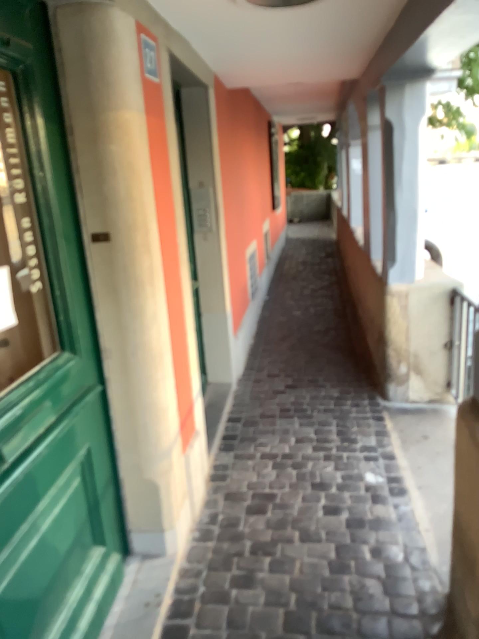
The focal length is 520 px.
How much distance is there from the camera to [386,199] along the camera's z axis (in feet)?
9.96

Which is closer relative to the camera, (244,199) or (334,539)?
(334,539)

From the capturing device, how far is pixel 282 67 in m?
3.13

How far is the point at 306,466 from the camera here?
2.65 meters

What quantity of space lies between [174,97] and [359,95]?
1.60 meters

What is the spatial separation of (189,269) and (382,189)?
1360 mm

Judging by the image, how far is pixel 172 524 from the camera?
205 cm

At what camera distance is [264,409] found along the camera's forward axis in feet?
10.9

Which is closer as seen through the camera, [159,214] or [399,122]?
[159,214]

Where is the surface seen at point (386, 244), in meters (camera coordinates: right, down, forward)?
(0.87, -0.43, 3.09)

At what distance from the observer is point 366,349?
399 cm

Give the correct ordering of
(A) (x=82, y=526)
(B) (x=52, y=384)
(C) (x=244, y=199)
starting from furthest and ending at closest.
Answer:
(C) (x=244, y=199)
(A) (x=82, y=526)
(B) (x=52, y=384)

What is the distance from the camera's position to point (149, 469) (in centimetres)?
193

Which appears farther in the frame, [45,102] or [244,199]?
[244,199]

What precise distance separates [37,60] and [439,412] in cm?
278

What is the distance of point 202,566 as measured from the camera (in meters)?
2.00

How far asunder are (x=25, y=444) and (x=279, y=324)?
3724 mm

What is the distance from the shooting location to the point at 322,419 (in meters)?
3.13

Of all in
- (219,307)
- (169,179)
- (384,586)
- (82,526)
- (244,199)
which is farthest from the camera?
(244,199)

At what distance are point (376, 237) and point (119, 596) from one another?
93.5 inches

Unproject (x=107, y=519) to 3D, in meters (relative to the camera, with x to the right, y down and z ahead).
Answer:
(-0.47, 0.71, 1.84)

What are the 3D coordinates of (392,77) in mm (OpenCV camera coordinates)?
(820, -1302, 2822)

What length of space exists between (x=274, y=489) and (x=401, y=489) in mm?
592
